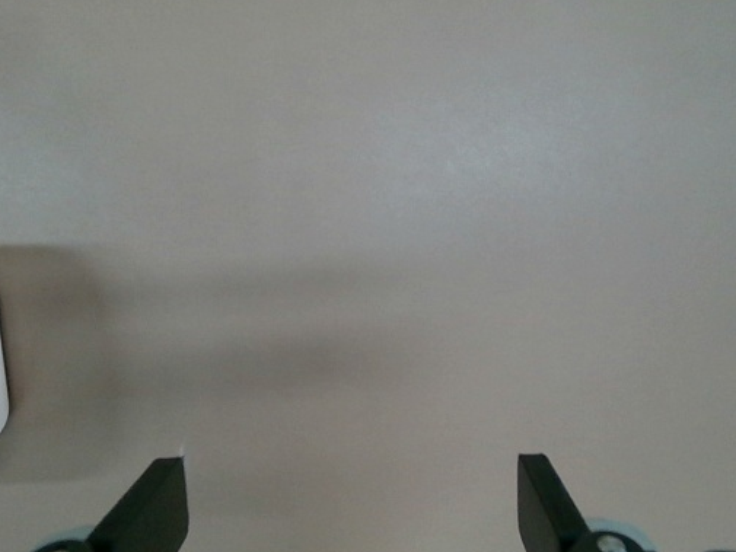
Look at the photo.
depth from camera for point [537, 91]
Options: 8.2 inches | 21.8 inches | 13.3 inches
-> 21.8 inches
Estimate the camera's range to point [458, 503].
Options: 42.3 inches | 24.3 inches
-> 24.3 inches
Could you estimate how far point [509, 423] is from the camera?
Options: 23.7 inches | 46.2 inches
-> 23.7 inches
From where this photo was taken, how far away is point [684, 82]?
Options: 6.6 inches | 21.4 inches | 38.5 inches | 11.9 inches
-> 21.4 inches
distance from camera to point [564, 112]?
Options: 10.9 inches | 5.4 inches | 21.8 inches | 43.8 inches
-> 21.8 inches
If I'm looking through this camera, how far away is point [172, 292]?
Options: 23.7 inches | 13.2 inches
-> 23.7 inches
